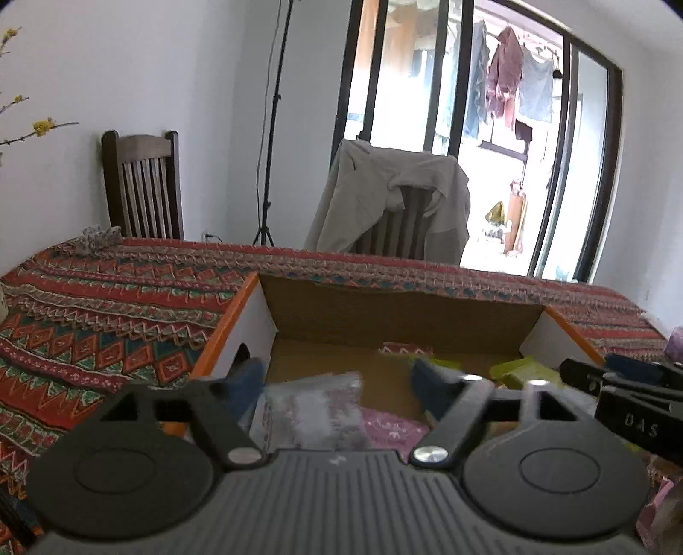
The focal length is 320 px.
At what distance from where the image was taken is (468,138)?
7.108 ft

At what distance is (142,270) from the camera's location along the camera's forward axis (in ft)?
1.379

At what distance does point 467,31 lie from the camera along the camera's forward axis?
1460mm

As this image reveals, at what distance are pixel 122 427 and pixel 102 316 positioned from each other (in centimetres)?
33.0

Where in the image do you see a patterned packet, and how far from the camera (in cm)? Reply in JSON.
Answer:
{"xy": [406, 349], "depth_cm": 32.4}

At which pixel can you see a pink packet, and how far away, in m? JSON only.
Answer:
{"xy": [393, 427], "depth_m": 0.198}

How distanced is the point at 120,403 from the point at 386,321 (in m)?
0.268

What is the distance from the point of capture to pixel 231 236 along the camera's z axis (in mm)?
1828

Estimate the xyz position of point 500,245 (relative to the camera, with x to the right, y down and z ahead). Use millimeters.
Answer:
(2011, -489, 3587)

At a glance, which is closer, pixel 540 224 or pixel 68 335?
pixel 68 335

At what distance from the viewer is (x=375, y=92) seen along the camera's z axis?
1.631 m

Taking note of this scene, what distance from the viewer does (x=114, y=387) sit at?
212 millimetres

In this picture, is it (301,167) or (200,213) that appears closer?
(200,213)

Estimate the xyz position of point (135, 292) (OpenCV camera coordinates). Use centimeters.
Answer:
(-26.9, 1.1, 36.1)

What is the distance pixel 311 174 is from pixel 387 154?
0.796 meters

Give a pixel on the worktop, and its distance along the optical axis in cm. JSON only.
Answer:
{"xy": [106, 308], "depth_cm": 31.5}

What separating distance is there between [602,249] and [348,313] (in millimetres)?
2870

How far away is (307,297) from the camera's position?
1.005ft

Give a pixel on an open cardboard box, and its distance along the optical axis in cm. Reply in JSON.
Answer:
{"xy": [401, 316], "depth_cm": 31.4}

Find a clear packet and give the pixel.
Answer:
[307, 410]

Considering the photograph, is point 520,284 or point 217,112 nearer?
point 520,284

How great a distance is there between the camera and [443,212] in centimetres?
106.6
